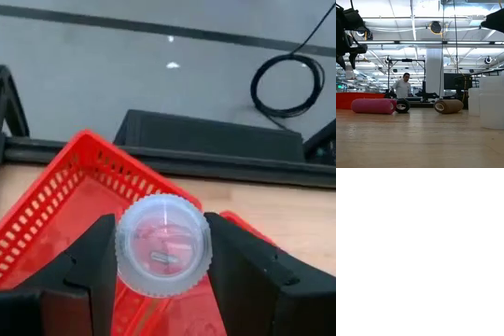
Input: Which is nearer to us in this shot, the small white bottle at x=162, y=245 or the point at x=270, y=99? Reply in plain English.
Output: The small white bottle at x=162, y=245 is closest.
Input: Find which of the point at x=56, y=73 and the point at x=210, y=200 lies farther from the camera. Reply in plain English.
Output: My answer is the point at x=56, y=73.
Input: So how far away from us is the point at x=28, y=39 in this picture, in meters? Reply in plain English.
Output: The camera is 1.346 metres from the point at x=28, y=39.
Input: What's the camera depth reading for the point at x=239, y=175, in meters? Reply in plain English.
Output: Around 0.293 metres.
